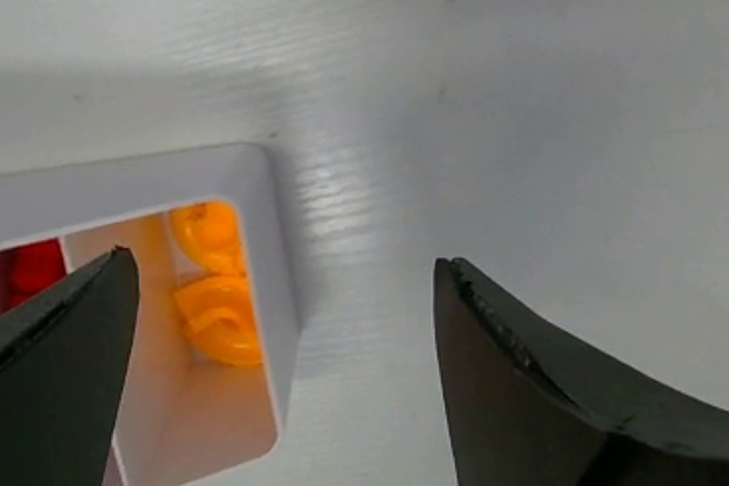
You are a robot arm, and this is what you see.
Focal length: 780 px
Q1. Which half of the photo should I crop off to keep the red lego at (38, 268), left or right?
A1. Right.

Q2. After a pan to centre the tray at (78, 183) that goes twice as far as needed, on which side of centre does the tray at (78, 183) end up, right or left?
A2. Right.

